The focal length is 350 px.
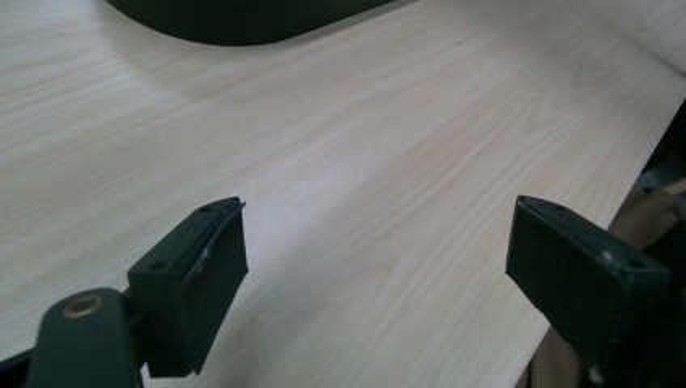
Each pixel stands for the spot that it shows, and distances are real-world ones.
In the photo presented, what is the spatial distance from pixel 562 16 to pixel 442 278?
0.306 m

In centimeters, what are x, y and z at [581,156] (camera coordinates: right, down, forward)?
(15.7, -2.4, 22.7)

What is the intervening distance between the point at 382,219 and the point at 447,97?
0.102m

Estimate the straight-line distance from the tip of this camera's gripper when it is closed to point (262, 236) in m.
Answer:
0.056

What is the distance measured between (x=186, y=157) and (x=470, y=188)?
14.2 cm

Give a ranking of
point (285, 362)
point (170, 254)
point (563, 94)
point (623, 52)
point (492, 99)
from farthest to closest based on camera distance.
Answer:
point (623, 52), point (563, 94), point (492, 99), point (285, 362), point (170, 254)

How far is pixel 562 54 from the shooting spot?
287mm

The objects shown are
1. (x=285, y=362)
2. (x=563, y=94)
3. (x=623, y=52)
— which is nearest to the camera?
(x=285, y=362)

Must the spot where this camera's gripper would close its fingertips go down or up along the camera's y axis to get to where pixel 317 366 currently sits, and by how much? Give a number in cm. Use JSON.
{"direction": "down", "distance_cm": 5.6}

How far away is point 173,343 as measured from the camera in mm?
65

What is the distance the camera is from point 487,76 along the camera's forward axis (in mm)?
242

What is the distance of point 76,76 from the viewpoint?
0.160m

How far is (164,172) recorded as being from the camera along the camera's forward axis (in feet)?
0.486

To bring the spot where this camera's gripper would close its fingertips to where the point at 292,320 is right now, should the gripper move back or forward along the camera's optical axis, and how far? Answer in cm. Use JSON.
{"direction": "forward", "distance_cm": 2.0}

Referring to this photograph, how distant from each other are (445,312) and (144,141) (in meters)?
0.150

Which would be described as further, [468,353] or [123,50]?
[123,50]

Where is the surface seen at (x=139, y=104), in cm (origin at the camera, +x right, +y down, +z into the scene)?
(-9.3, -4.1, 16.1)

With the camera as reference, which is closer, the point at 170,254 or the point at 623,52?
the point at 170,254

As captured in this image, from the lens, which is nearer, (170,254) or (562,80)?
(170,254)

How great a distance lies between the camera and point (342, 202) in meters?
0.163

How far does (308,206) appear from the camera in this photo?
15.8 centimetres

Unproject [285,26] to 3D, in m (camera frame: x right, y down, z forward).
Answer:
(-0.032, -0.096, 0.200)

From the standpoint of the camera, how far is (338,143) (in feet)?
0.590

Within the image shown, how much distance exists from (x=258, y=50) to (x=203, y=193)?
0.311 feet

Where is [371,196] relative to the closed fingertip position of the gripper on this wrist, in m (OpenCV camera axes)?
(0.004, -0.005, 0.057)

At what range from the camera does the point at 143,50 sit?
0.580ft

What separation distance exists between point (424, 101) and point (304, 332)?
0.150 m
